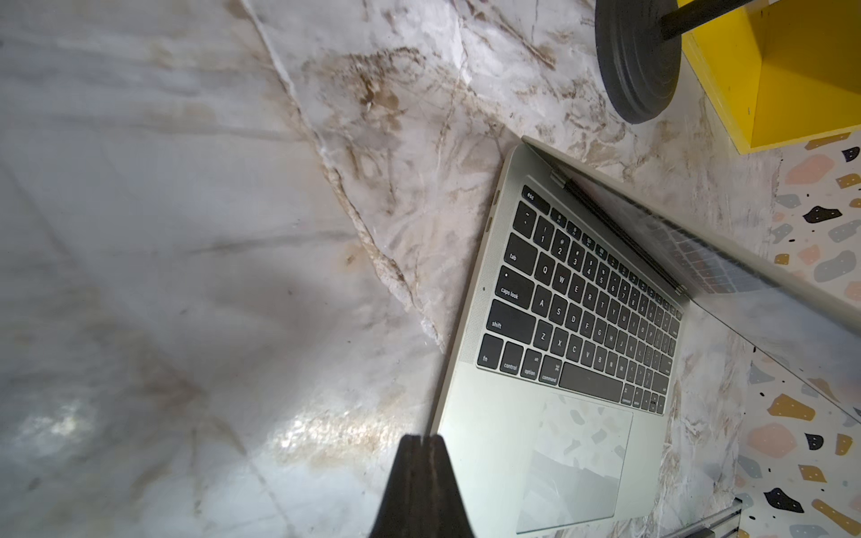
[request] By how much should the gripper move forward to bring its tips level with the keyboard at column 581, row 326? No need to be exact. Use a full sentence.
[reply] The forward offset of the keyboard at column 581, row 326 from the gripper's fingertips along the gripper's axis is 116 millimetres.
[request] If you want to line up with the keyboard at column 581, row 326, is it a left or a right move? Use a full sentence.
[reply] To bring the tool in line with the keyboard at column 581, row 326, nudge it right.
[request] In order to align with the laptop, should the arm translate left or right? Use a full sentence.
[reply] Aligning the TCP with the laptop requires a shift to the right.
[request] Along the approach axis only, how far from the fingertips to the laptop? No need to be exact. Use a full sentence.
[reply] The approach-axis offset between the TCP and the laptop is 135 millimetres.
